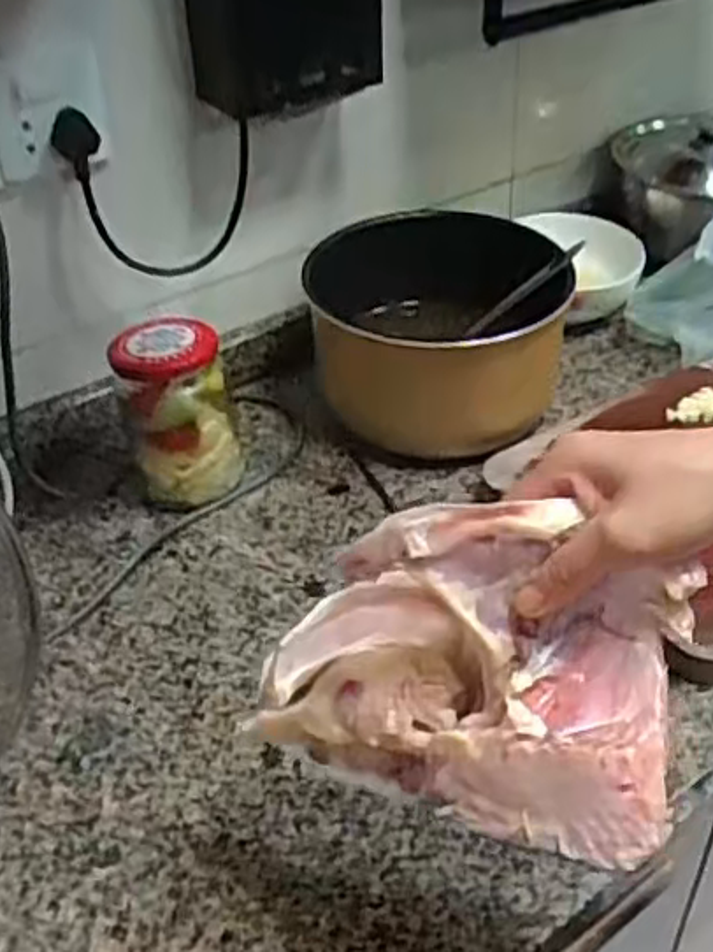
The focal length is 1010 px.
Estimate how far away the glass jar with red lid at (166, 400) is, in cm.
83.6
